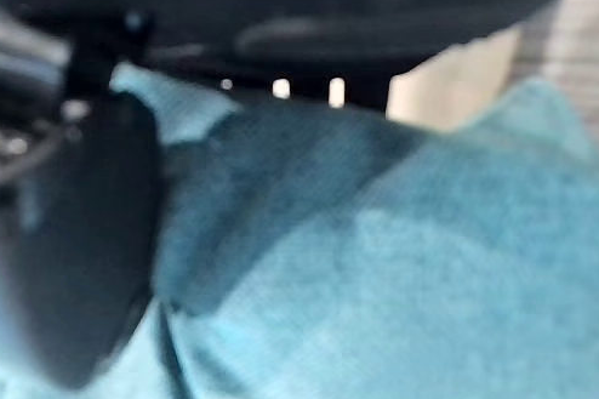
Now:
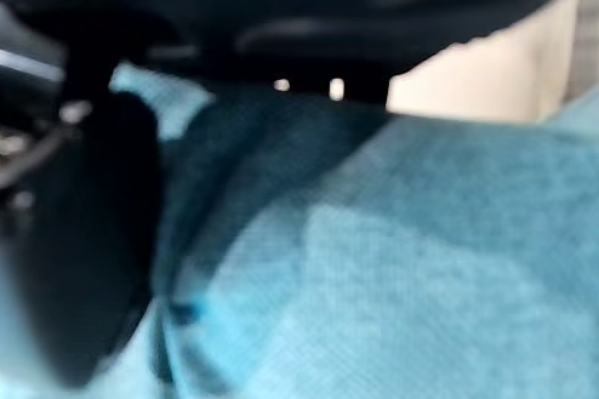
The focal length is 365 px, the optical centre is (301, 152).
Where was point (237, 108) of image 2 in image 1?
moved
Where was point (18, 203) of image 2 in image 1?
on the gripper
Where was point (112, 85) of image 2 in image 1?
on the gripper
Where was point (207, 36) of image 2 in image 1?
on the gripper
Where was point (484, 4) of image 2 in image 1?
on the gripper
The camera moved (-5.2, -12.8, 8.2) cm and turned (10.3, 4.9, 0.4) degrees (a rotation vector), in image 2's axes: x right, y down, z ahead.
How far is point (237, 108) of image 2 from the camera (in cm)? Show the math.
Match in image 1: it moved, so can't triangulate
Estimated depth ≈ 8.9 cm
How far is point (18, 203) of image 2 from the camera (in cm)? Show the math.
Match in image 1: it moves with the camera, so can't triangulate
Estimated depth ≈ 5.5 cm
